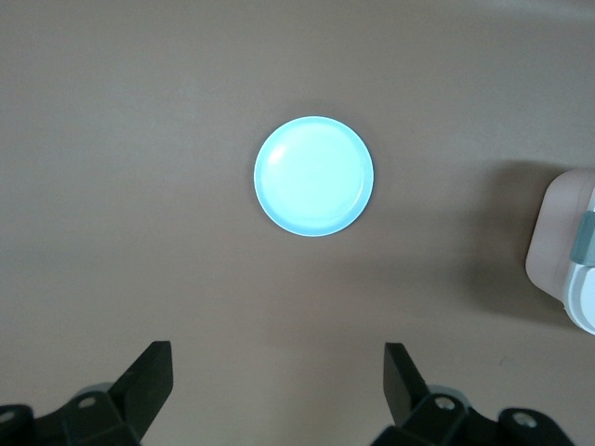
**If you stretched a string from the box at [564, 251] straight to the blue plate at [313, 176], how long would it be? Report lengths in meters. Return JSON.**
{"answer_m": 0.366}

**is the blue plate over 0.5m wide
Return JSON.**
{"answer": false}

**Give me the depth of the blue plate. Report lengths in meters. Return JSON.**
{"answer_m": 0.576}

**What distance separates the box from the camera? Report lengths in meters. Return JSON.**
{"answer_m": 0.480}

